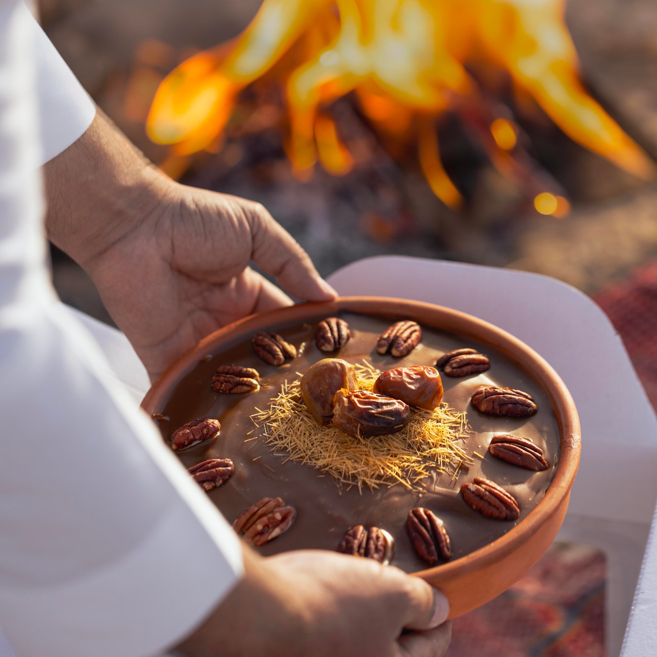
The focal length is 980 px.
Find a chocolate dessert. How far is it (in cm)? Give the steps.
Pixel: (390, 502)
Edges: (157, 410), (554, 463)
Apparent span = √((554 − 157)² + (463 − 410)²) = 401 px
Physical span ≈ 22.7 cm
Distance = focal length × physical span / apparent span = 980 × 22.7 / 401 = 55.5 cm
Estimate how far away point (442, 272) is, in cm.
74.5
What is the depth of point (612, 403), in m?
0.660
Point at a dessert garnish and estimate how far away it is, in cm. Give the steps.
Pixel: (369, 454)
Edges: (255, 426), (472, 460)
Apparent span = √((472 − 255)² + (460 − 426)²) = 220 px
Physical span ≈ 12.3 cm
Distance = focal length × physical span / apparent span = 980 × 12.3 / 220 = 54.8 cm
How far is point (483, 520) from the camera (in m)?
0.515
